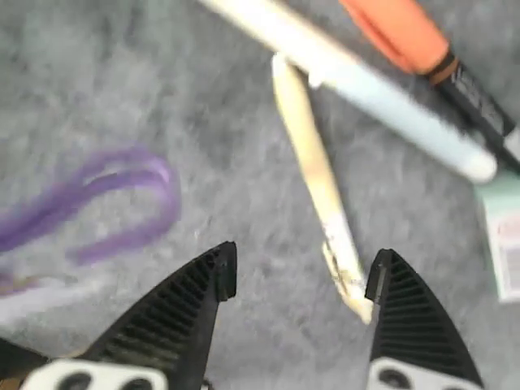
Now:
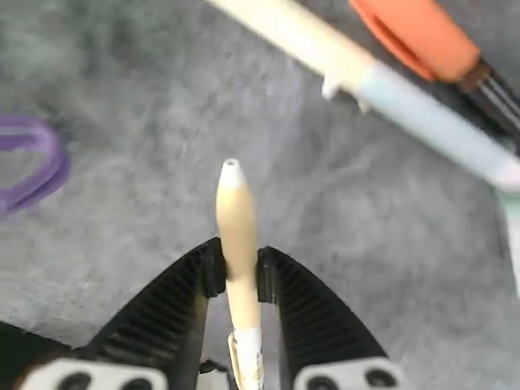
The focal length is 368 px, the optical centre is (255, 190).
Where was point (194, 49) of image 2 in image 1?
[201, 38]
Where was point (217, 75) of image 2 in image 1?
[221, 63]
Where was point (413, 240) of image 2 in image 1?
[400, 235]
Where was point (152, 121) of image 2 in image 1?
[156, 107]
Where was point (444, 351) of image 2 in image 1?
hidden
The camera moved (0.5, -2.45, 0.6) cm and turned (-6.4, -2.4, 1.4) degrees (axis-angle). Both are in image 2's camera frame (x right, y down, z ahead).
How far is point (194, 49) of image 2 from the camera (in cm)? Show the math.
Same point in image 1: (201, 38)
Lens distortion: small
Corrected for the turn = (201, 38) rotated by (6.4, 2.4, -1.4) degrees = (210, -10)
Disparity in y = -10 - 49 = -59 px
Pixels from centre = -10 - 190 = -200 px
Depth = (focal length · move down - pixels from centre · move ahead) / disparity = (368 · (-2.45) - (-200) · 0.6) / (-59) = (-901.6 - (-120)) / (-59) = -781.6 / (-59) = 13.2 cm
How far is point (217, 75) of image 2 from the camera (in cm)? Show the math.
Same point in image 1: (221, 63)
Lens distortion: small
Corrected for the turn = (221, 63) rotated by (6.4, 2.4, -1.4) degrees = (232, 16)
Disparity in y = 16 - 75 = -59 px
Pixels from centre = 16 - 190 = -174 px
Depth = (focal length · move down - pixels from centre · move ahead) / disparity = (368 · (-2.45) - (-174) · 0.6) / (-59) = (-901.6 - (-104.4)) / (-59) = -797.2 / (-59) = 13.5 cm
